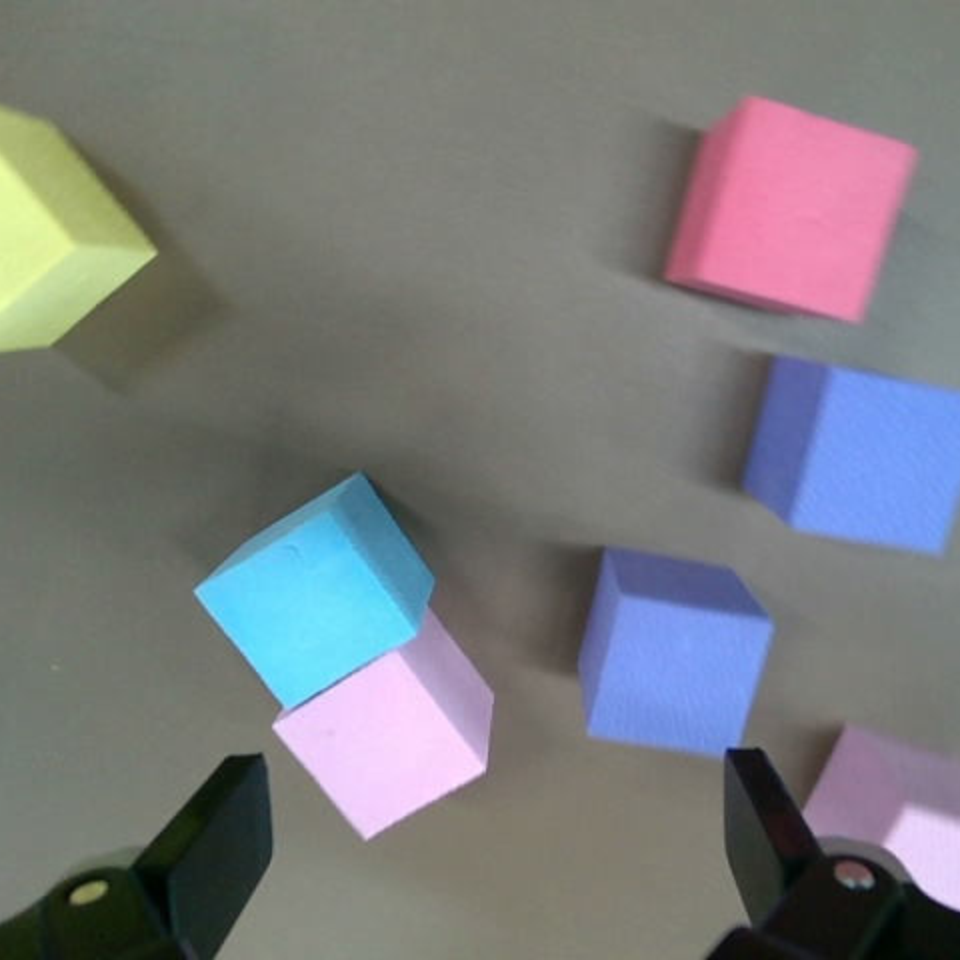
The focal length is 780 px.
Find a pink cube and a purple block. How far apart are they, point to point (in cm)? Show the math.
Pink cube: at (389, 725), depth ≈ 30.0 cm
Purple block: at (675, 649), depth ≈ 29.5 cm
Offset across the image ≈ 11.4 cm
Depth offset = 30.0 - 29.5 = 0.5 cm
Straight-line distance = √(offset across the image² + depth offset²) = √(11.4² + 0.5²) = 11.4 cm
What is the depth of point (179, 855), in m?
0.11
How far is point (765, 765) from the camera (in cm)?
14.0
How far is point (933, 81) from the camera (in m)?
0.30
